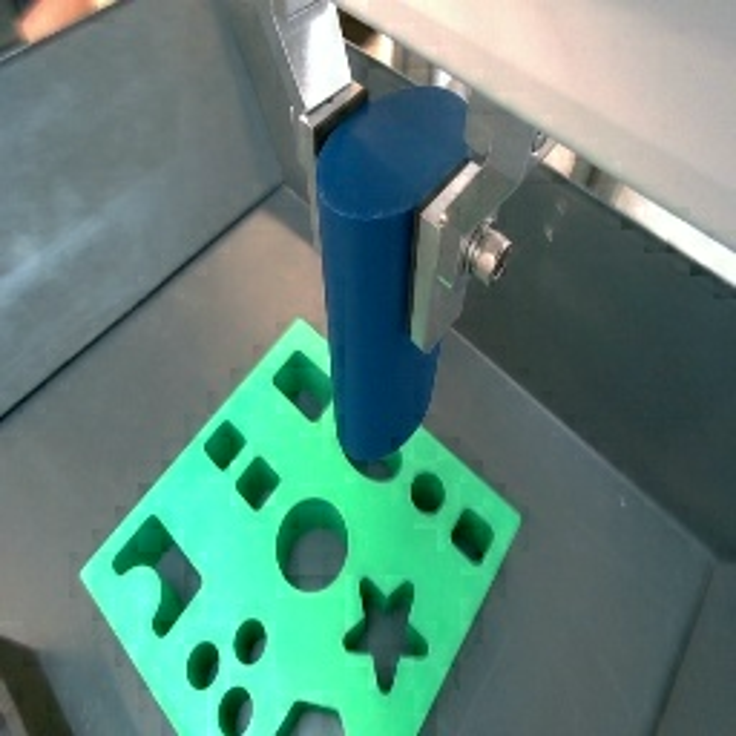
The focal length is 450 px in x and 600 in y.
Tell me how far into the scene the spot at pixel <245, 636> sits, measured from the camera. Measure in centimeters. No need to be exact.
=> 31 centimeters.
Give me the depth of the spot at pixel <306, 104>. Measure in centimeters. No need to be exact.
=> 13 centimeters.
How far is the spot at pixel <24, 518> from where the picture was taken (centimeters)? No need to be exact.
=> 39 centimeters.
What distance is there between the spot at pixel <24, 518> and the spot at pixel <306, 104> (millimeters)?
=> 409 millimeters.
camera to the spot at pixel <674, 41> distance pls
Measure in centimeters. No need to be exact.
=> 6 centimeters.
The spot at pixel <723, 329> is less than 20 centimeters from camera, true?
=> No.
